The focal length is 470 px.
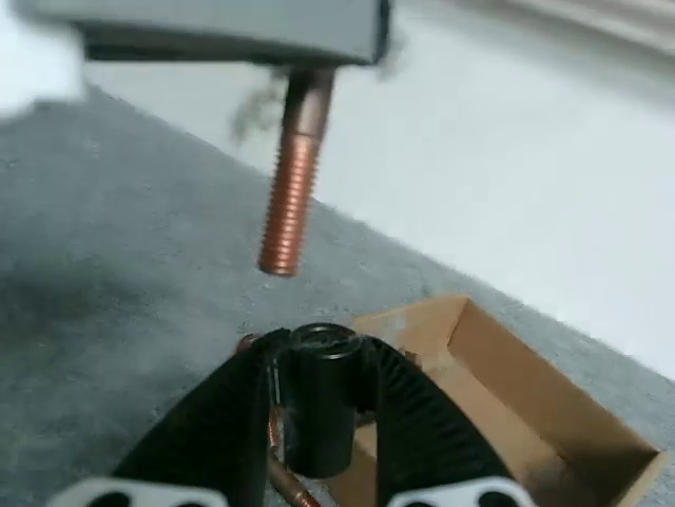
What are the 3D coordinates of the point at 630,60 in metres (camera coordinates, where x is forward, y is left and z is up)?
(0.403, -0.236, 0.163)

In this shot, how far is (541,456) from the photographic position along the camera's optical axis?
0.309m

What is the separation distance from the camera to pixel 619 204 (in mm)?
437

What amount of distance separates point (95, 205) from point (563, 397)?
383mm

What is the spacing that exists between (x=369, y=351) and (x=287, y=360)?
0.066ft

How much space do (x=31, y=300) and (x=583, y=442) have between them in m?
0.351

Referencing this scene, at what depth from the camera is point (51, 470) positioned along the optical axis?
20.6cm

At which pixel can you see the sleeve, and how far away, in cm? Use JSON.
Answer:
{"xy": [316, 407], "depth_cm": 11.4}

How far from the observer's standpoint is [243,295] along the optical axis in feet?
1.166

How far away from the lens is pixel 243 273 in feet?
1.247

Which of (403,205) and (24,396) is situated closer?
(24,396)

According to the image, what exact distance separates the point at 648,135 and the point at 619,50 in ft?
0.253

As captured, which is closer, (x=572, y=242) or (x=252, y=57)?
(x=252, y=57)

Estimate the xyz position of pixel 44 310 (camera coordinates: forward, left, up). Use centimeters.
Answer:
(28.1, 18.0, -3.3)

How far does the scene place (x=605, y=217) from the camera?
443 mm

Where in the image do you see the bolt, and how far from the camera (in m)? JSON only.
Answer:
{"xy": [290, 179], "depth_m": 0.103}

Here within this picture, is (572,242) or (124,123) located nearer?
(572,242)

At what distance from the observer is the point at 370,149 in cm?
50.9

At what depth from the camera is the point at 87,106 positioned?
0.565 metres
